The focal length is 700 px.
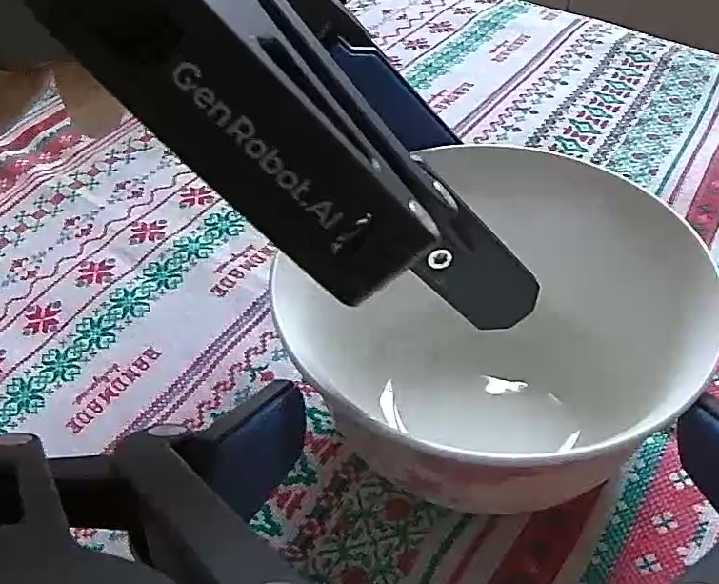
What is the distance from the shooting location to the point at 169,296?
9.66 inches

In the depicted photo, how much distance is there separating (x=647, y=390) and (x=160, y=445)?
10.6cm

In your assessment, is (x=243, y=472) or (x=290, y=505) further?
(x=290, y=505)

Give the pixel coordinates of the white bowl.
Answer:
(517,342)

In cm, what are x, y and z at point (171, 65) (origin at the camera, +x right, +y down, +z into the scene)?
(-2.5, -2.9, 8.8)

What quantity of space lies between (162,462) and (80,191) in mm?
236

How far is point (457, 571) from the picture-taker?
0.538 feet

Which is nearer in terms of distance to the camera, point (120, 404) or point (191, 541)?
point (191, 541)

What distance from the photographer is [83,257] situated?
263mm

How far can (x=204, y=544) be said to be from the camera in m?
0.072

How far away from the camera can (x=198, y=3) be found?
83 millimetres

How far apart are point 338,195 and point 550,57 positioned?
0.990ft

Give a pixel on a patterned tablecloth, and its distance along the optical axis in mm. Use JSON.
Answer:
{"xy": [69, 266], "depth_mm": 260}

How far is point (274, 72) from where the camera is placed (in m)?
0.092

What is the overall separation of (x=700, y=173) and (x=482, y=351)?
0.157 m

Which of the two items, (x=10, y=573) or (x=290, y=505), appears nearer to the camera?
(x=10, y=573)

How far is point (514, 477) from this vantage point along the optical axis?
117 millimetres

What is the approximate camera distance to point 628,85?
1.116ft

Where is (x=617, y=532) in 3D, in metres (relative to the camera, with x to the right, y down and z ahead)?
(0.063, 0.063, 0.166)
